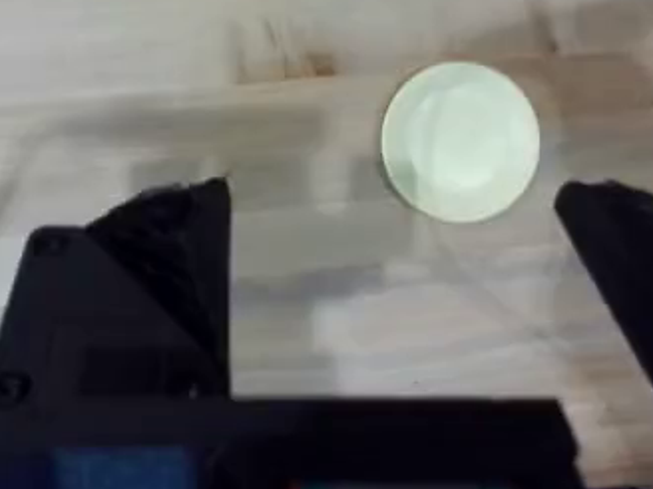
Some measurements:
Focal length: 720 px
### Is the breadth of the cream plate near <458, 142> smaller than 50 mm? Yes or no?
no

### Give the depth of the cream plate near <458, 142> relative to the camera. A rough figure will do. Tell me briefly.
Roughly 522 mm.

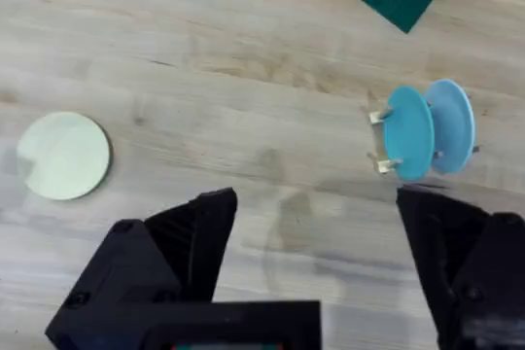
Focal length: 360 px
### Give the depth of the teal plate near <409, 133> relative to the camera. A rough figure will do. Tell me briefly.
Roughly 427 mm.

